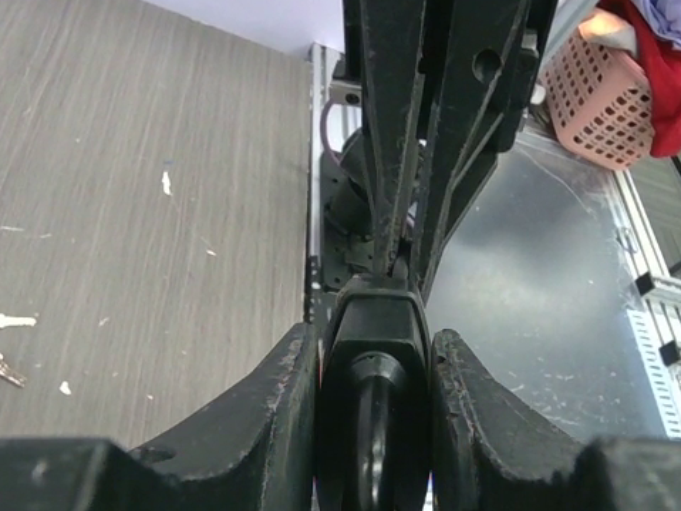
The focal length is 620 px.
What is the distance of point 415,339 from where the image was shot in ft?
0.408

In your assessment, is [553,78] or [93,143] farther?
[553,78]

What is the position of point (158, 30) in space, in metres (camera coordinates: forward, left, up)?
(0.763, 0.220, 0.272)

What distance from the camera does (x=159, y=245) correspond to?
0.590 m

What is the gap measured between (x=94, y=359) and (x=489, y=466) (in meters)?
0.493

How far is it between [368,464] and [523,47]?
0.154 metres

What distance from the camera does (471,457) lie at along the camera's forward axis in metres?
0.070

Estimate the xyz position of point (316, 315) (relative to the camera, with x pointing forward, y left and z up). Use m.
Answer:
(0.617, 0.023, -0.060)

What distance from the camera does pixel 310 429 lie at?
11.5 centimetres

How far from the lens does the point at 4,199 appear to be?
1.820 ft

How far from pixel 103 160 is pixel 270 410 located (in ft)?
1.924

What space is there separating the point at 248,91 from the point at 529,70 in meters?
0.599

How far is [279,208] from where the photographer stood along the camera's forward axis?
0.678m

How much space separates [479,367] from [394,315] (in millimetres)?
24

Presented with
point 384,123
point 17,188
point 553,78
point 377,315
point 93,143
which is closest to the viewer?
point 377,315

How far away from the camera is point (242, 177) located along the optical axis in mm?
683

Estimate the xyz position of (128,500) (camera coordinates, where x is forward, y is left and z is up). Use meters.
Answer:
(0.042, 0.014, -0.016)

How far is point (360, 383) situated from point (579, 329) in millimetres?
716

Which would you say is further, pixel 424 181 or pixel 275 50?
pixel 275 50

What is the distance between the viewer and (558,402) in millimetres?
681

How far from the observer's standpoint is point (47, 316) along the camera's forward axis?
0.511m

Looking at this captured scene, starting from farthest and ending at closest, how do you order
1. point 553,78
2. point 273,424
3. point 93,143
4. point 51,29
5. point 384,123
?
point 553,78
point 51,29
point 93,143
point 384,123
point 273,424
